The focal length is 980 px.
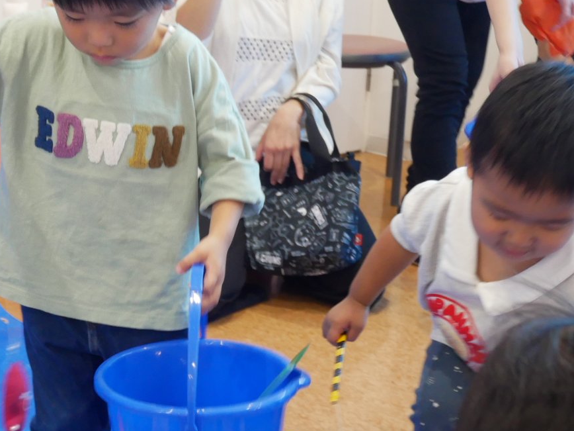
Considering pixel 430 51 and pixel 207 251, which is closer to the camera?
pixel 207 251

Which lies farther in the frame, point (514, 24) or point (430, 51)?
point (430, 51)

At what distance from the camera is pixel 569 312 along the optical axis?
0.64 m

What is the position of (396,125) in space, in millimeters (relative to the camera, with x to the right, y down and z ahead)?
(316, -262, 2977)

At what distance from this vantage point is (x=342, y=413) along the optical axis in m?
1.74

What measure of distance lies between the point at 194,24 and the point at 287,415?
0.74 meters

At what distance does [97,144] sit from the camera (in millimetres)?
1134

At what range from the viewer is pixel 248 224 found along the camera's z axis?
2.21m

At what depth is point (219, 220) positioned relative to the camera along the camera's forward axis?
114 cm

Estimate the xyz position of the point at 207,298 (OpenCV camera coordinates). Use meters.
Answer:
(-0.09, 0.09, 1.11)

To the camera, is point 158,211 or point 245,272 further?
point 245,272

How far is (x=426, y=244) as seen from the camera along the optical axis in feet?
4.12

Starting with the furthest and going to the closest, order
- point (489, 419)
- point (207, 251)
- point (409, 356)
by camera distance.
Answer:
point (409, 356), point (207, 251), point (489, 419)

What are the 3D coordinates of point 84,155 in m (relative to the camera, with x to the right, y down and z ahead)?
(-0.24, -0.07, 1.14)

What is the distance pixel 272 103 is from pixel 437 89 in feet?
1.24

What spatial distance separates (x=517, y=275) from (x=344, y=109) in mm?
2505

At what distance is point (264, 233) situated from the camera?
2.19 m

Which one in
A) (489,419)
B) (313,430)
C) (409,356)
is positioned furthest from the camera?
(409,356)

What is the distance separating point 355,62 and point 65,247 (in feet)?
5.50

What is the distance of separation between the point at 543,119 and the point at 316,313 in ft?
4.01

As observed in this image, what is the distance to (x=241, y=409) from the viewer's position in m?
1.02

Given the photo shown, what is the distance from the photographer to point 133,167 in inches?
45.1

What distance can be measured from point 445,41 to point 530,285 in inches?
45.3
